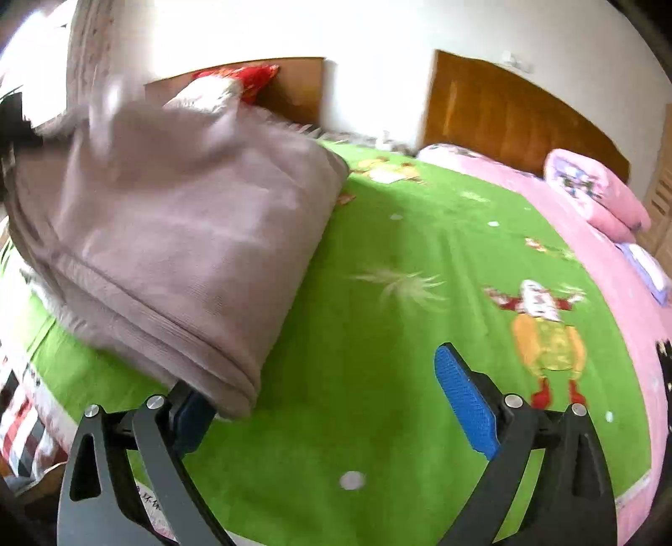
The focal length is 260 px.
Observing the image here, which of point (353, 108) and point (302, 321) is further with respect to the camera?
point (353, 108)

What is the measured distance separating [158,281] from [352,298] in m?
0.128

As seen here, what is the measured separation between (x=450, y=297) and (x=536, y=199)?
0.995m

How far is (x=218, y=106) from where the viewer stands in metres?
0.955

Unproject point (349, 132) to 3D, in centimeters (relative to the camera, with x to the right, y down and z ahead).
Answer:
(7.9, -90.6, 144.1)

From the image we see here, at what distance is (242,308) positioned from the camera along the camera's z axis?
0.102m

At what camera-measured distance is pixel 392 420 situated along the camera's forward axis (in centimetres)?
12.2

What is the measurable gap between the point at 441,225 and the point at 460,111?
4.254 feet

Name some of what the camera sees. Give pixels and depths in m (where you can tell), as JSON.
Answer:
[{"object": "brown headboard", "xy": [512, 114], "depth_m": 0.996}, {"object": "folded pink quilt", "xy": [596, 192]}, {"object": "pants", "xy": [175, 235]}, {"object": "green cartoon-print bedspread", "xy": [398, 335], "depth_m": 0.164}]

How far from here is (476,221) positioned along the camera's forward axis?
0.991 ft

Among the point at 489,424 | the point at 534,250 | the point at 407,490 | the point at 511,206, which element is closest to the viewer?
the point at 489,424

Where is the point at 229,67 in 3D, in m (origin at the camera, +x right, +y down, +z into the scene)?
(-0.693, -1.355, 1.151)

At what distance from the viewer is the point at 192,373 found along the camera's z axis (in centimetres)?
7.5

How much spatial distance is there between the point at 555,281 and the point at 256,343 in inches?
12.85

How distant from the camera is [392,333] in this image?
16.4cm

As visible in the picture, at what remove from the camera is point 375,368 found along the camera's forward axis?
145 millimetres

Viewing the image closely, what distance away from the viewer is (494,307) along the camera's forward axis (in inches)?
7.50
